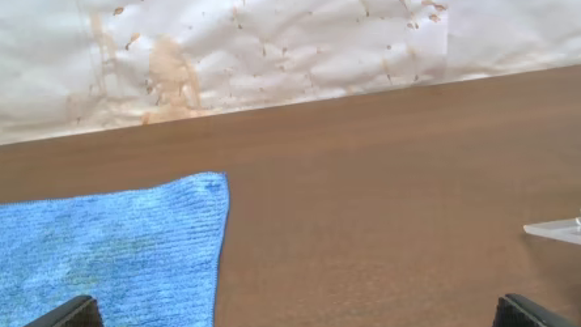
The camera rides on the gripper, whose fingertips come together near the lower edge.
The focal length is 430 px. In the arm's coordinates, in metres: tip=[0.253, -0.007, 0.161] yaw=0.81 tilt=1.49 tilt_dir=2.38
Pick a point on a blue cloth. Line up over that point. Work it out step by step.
Blue cloth: pixel (122, 247)
Where the gripper would land: below the image
Gap right in the image: about -0.180 m
Gap up in the image: about 0.215 m
Image right, in the arm's axes = (cos(yaw), sin(yaw)) = (cos(0.81), sin(0.81)) = (0.689, 0.724)
Image up, in the arm's axes = (-sin(yaw), cos(yaw)) = (-0.724, 0.689)
Move = gap right * image right + gap up * image up = -0.180 * (0.689, 0.724) + 0.215 * (-0.724, 0.689) = (-0.280, 0.018) m
Goal = tip + move = (0.253, -0.007) + (-0.280, 0.018) = (-0.027, 0.011) m
Length of the move = sqrt((-0.280)^2 + 0.018^2) = 0.281 m
Already lined up (within 0.02 m)? 0.281 >= 0.02, so no
